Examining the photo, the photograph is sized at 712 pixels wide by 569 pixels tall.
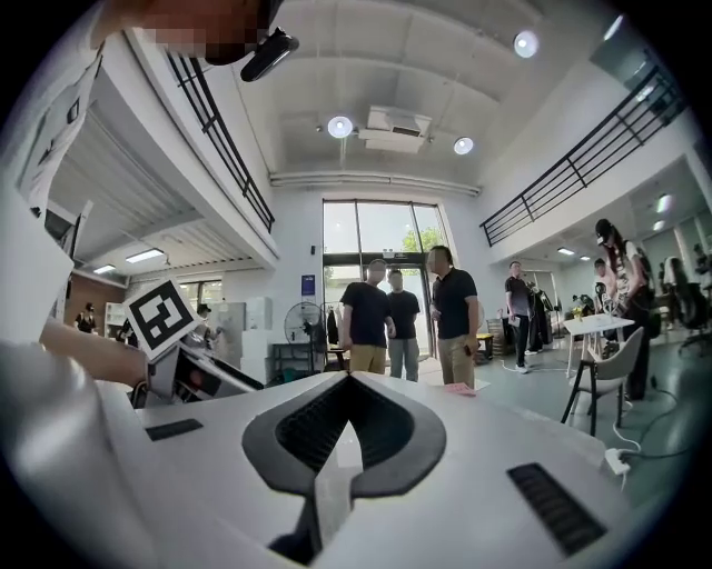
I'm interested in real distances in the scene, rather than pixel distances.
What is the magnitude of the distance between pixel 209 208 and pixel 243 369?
2.60 metres

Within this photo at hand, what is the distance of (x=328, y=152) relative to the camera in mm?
3887

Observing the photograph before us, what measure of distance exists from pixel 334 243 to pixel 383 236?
127.2cm

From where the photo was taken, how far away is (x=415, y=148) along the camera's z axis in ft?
10.72

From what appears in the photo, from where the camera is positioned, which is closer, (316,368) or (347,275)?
(316,368)

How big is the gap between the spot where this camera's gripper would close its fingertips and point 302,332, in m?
3.34

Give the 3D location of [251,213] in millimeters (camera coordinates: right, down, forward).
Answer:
(-1542, -1172, 2261)

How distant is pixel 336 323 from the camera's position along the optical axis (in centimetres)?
331.7

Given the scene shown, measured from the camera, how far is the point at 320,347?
3150mm

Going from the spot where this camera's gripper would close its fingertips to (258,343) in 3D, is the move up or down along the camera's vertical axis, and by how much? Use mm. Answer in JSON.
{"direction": "down", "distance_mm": 907}

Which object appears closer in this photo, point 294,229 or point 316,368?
point 316,368

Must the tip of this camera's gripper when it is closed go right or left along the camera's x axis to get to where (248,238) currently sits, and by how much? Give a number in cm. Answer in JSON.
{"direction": "left", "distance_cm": 160.3}

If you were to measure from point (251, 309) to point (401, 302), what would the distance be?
2678 mm

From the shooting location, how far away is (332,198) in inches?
166.61

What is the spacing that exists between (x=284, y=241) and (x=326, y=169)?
2.35 meters

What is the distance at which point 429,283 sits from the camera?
394.5cm

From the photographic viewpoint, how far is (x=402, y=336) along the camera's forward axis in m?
2.01

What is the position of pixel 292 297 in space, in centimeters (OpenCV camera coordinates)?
(-125.4, 16.2, 342.3)

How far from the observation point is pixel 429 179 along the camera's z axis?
395.8 cm

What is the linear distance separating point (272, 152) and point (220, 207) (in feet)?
8.35

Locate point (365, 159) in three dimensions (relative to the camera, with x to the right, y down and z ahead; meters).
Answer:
(0.393, -3.788, 4.185)

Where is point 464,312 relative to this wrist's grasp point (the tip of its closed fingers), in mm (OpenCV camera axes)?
(934, 139, 1129)

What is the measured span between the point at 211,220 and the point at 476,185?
678.4 cm

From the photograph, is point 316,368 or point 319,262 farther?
point 319,262

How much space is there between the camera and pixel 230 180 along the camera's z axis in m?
1.62
